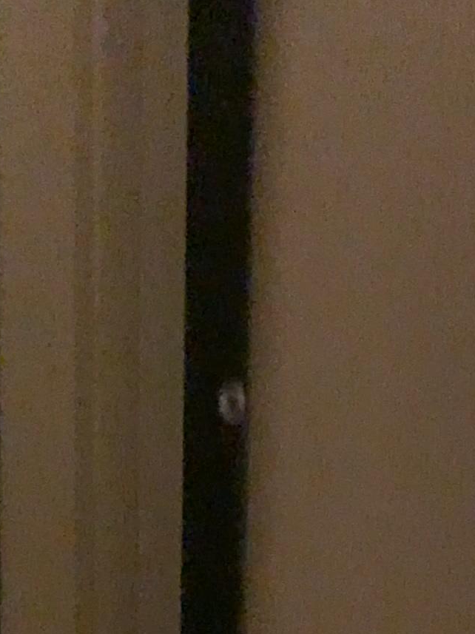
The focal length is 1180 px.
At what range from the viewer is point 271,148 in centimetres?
172

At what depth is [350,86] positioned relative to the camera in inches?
72.7

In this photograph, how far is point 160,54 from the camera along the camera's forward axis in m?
1.47

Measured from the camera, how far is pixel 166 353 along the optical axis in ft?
4.90

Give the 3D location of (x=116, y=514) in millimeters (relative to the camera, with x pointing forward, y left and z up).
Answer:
(1552, 160, -263)

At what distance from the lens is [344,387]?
1904 mm

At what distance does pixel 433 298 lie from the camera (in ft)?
6.83

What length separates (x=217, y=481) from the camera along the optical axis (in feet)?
4.98

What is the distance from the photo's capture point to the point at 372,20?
73.8 inches

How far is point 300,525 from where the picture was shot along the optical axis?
184 centimetres

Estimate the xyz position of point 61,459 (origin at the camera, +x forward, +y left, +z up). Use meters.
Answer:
(1.60, 0.24, -0.20)
